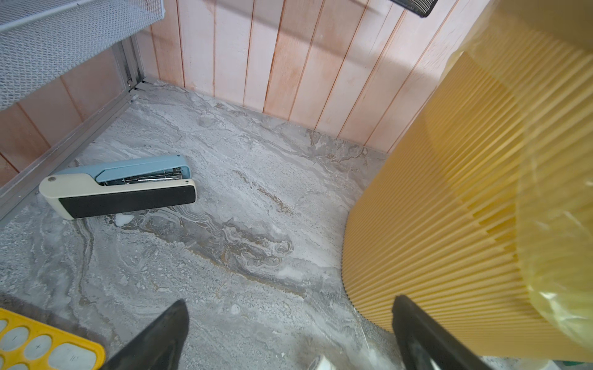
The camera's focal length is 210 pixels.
[INFO] estimated depth of the stapler at 119,189: 24.5 cm
[INFO] the spot at pixel 398,355 depth: 26.5 cm
[INFO] the spot at pixel 117,30 observed depth: 24.7 cm
